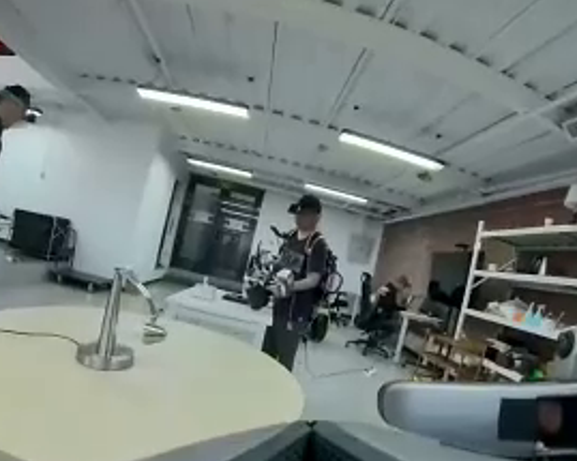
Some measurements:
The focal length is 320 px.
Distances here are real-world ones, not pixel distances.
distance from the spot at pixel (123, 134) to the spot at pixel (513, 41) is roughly 5.12 meters
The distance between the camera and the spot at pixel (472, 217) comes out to 4.48 meters.
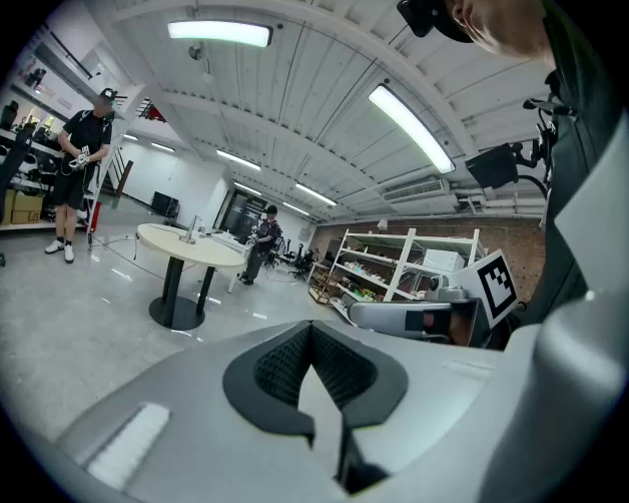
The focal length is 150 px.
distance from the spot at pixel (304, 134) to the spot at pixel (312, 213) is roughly 3.56 meters
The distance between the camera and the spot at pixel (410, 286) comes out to 2.38 meters.
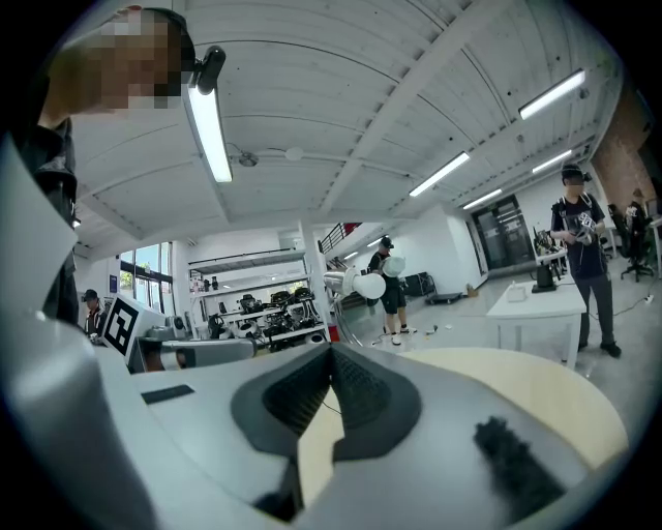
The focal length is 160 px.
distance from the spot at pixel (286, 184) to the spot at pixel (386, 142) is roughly 1.67 meters
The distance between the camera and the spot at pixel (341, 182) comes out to 2.39 meters.
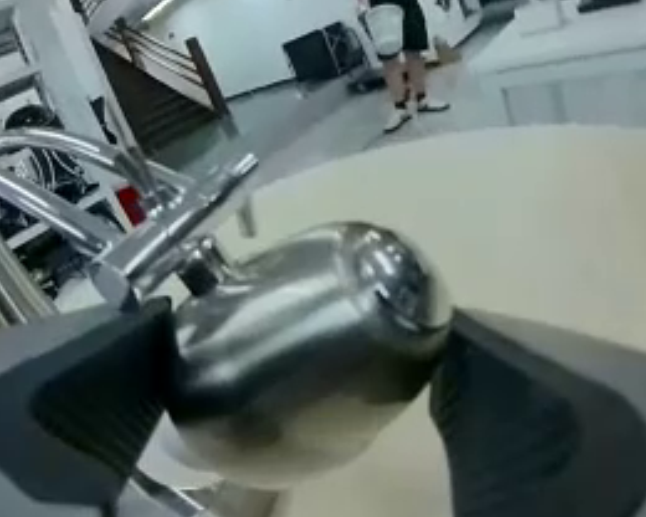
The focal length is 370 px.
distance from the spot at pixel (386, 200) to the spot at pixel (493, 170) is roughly 0.15 meters
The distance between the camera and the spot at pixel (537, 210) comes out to 0.37 meters.
